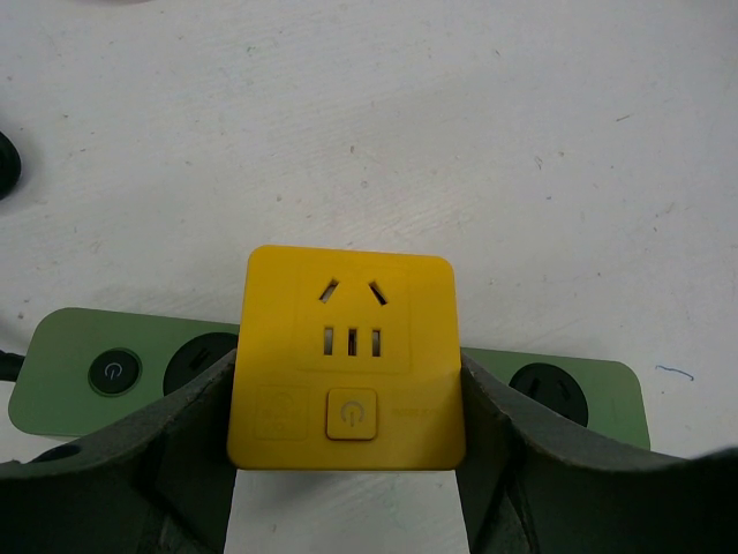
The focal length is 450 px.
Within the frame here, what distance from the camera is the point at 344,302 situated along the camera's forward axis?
4.72 inches

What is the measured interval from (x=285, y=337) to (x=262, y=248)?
0.088 ft

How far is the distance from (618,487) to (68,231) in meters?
0.220

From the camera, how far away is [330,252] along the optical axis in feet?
0.414

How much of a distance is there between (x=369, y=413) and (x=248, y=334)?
0.036 metres

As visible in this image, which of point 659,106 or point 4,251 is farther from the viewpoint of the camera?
point 659,106

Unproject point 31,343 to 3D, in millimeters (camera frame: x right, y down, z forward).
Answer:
(-125, 23, 161)

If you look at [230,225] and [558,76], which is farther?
[558,76]

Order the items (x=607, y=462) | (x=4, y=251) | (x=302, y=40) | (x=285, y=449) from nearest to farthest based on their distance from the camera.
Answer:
(x=607, y=462)
(x=285, y=449)
(x=4, y=251)
(x=302, y=40)

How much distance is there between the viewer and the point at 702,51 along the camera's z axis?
0.274m

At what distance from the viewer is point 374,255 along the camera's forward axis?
128 mm

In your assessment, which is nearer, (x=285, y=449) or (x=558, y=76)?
(x=285, y=449)

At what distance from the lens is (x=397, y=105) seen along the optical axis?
23.1 cm

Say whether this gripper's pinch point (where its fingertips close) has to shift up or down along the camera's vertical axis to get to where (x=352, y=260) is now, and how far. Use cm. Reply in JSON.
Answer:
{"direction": "up", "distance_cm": 3.0}

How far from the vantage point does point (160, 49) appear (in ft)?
0.695

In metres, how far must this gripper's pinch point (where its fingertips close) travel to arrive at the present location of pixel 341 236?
0.082

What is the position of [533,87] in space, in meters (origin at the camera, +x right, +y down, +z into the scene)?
(0.087, -0.107, 0.248)

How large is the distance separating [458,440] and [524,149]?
180 millimetres

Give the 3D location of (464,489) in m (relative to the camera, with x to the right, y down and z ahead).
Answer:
(0.024, 0.057, 0.121)

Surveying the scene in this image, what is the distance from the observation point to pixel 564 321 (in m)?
0.231

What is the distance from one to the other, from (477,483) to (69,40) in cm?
24.9

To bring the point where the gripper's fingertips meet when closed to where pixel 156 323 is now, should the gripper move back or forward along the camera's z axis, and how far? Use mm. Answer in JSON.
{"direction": "forward", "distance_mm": 23}

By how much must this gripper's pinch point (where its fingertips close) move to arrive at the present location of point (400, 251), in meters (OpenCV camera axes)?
(0.020, -0.039, 0.072)

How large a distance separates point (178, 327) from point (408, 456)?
0.110m

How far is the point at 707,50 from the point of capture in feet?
0.903

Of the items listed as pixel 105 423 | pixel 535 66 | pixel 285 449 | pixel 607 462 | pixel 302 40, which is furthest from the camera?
pixel 535 66

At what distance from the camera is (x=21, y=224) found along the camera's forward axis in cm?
19.0
